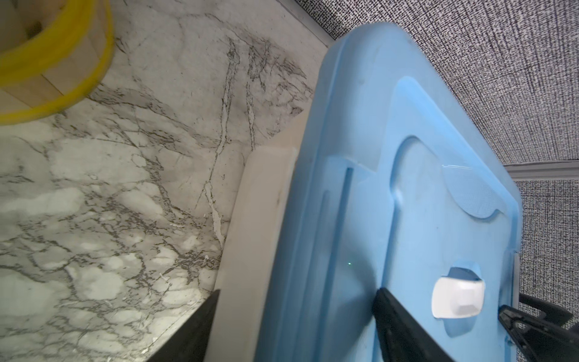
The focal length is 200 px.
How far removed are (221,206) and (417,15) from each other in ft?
1.214

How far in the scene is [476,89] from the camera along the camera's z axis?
0.397 metres

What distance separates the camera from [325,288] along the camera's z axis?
0.237ft

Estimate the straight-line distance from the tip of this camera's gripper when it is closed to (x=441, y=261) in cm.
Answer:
10.0

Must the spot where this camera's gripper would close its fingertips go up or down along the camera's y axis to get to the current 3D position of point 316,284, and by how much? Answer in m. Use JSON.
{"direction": "up", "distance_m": 0.019}

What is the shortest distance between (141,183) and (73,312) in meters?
0.102

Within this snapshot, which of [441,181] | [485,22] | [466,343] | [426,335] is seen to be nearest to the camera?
[426,335]

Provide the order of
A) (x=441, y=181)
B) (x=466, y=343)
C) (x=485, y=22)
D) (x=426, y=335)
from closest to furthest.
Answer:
(x=426, y=335) → (x=441, y=181) → (x=466, y=343) → (x=485, y=22)

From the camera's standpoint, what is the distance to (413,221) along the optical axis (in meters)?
0.109

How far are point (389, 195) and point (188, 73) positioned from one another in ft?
0.713

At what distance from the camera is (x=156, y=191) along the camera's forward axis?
18.5cm

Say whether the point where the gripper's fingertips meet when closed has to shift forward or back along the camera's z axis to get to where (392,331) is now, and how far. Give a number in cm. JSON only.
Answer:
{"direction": "back", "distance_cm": 2.0}

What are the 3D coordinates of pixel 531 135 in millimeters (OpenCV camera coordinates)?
(557, -113, 483)

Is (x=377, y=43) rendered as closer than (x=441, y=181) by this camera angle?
Yes

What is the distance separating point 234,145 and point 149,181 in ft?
0.279

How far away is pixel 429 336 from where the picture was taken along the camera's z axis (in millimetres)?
67

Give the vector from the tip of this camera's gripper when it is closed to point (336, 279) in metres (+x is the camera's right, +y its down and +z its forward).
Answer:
(0.015, -0.019, -0.019)

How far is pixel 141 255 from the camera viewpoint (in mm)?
179

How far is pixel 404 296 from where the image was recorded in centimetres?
10.5

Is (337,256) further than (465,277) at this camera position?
No

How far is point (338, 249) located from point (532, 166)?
0.839 metres

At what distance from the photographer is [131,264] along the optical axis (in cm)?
17.4

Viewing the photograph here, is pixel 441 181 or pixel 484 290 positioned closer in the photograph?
pixel 441 181

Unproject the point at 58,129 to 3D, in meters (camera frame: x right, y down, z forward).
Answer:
(-0.182, -0.040, 0.153)

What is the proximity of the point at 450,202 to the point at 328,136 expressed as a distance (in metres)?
0.117

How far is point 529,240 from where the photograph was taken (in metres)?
0.568

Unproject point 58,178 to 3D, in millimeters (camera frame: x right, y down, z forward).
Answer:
(-182, -5, 153)
